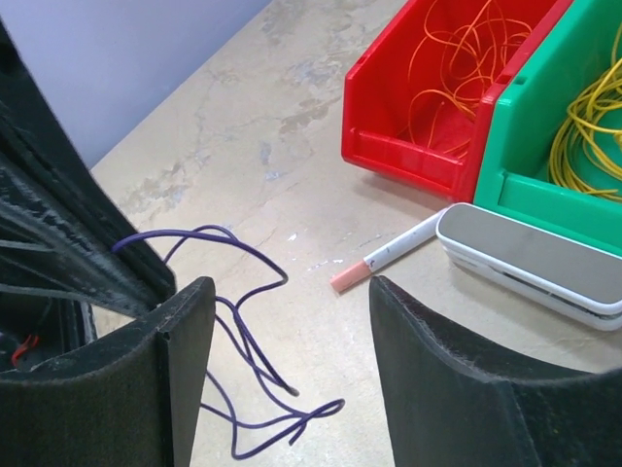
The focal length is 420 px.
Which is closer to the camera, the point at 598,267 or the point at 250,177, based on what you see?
the point at 598,267

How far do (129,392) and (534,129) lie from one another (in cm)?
26.1

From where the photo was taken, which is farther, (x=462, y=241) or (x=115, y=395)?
(x=462, y=241)

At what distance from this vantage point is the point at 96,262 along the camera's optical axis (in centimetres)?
11.7

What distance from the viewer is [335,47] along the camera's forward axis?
1.616 feet

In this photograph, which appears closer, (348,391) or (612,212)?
(612,212)

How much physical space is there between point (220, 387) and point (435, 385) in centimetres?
27.7

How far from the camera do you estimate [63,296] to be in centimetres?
13.2

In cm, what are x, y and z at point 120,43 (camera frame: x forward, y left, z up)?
(61.9, 28.5, 28.3)

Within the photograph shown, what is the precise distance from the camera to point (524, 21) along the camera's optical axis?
1.081 ft

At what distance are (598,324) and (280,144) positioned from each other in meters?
0.32

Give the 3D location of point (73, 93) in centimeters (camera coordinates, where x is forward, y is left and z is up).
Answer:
(62.6, 36.0, 21.1)

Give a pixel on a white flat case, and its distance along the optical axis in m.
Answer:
[536,264], 0.224 m

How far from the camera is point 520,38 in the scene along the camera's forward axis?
0.34 meters

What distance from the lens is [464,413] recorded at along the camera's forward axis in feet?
0.22

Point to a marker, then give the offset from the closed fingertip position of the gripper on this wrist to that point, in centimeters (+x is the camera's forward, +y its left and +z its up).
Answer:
[386, 257], offset (15.7, -6.1, 0.0)

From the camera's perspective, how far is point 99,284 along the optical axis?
0.12 meters

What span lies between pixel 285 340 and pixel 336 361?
0.156 feet

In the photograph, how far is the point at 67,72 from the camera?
0.61 m
